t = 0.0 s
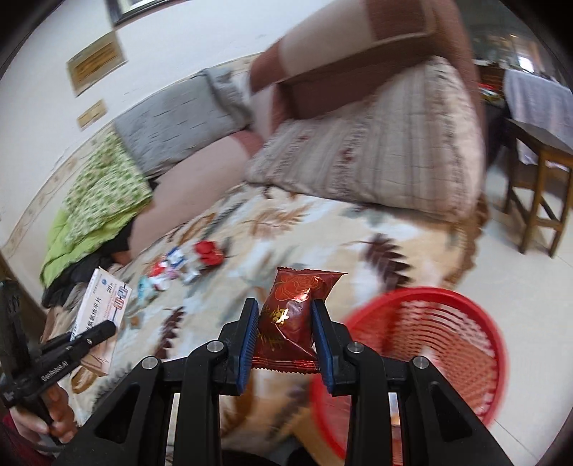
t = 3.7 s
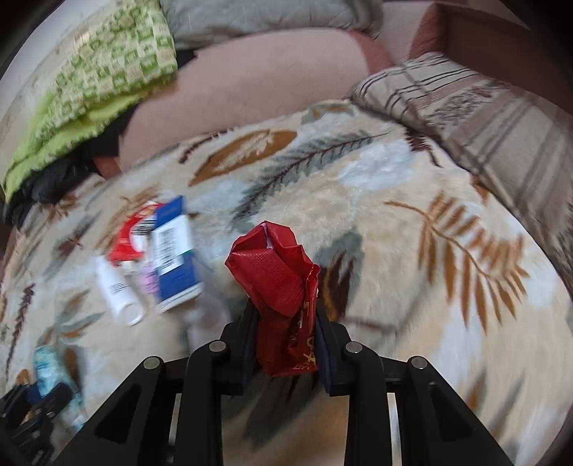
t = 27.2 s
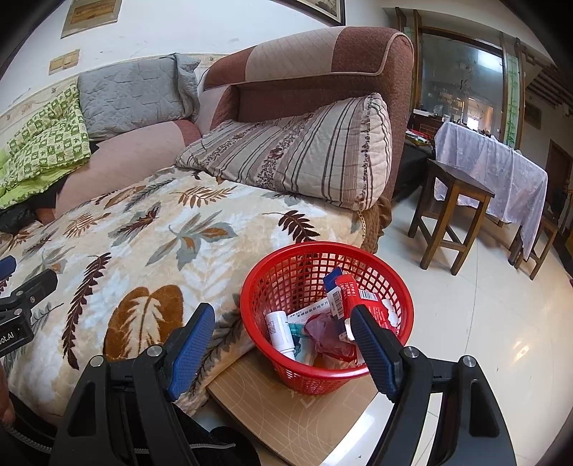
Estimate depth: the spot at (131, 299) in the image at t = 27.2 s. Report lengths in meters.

0.235

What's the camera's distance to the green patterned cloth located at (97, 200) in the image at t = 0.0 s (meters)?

0.612

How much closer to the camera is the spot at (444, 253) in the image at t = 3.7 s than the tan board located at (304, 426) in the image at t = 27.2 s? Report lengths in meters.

0.114

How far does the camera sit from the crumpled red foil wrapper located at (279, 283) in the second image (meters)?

0.099

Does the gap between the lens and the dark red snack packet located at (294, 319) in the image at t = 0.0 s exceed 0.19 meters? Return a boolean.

false

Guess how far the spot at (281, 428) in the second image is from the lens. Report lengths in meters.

0.093

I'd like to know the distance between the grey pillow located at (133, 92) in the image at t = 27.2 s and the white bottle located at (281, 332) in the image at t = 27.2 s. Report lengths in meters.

1.036

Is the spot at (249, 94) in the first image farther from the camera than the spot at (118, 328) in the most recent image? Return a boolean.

true

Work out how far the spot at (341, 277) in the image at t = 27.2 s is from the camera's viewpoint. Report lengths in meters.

0.247

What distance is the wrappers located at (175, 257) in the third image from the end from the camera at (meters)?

0.478

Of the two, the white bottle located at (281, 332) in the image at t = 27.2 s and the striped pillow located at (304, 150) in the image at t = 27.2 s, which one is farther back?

striped pillow

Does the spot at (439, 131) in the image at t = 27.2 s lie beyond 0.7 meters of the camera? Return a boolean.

true

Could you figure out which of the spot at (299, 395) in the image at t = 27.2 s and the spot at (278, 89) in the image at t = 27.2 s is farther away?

spot at (278, 89) in the image at t = 27.2 s

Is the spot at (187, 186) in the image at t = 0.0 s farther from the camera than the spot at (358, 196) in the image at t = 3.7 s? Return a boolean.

true

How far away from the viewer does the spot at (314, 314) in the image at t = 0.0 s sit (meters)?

0.102

